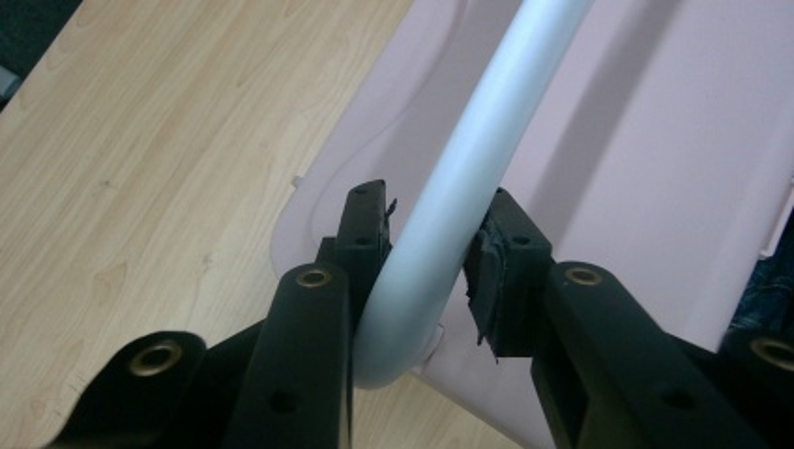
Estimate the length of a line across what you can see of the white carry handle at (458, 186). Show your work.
Real span ≈ 1.5 cm
Edges: (431, 174), (489, 201)
Span in pixels = √((489 − 431)² + (201 − 174)²) = 64 px
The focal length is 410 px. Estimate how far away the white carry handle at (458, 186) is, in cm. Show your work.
Distance from the camera = focal length × real span ÷ span in pixels = 410 × 1.5 ÷ 64 = 9.6 cm
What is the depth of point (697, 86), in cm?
20.2
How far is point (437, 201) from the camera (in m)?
0.091
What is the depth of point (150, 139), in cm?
34.6
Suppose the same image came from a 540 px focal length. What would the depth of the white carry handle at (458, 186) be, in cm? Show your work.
Distance from the camera = focal length × real span ÷ span in pixels = 540 × 1.5 ÷ 64 = 12.7 cm
